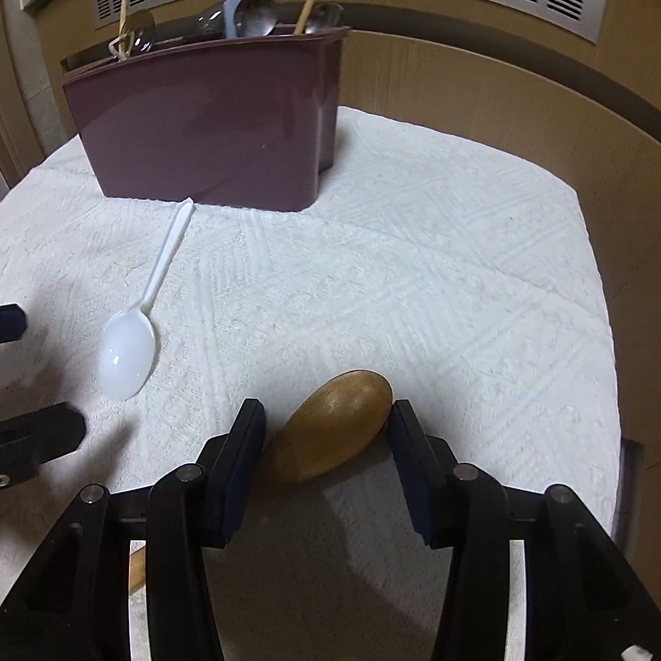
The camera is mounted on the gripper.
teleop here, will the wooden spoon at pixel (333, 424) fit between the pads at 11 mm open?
No
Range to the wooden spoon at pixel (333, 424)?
Approximately 106 mm
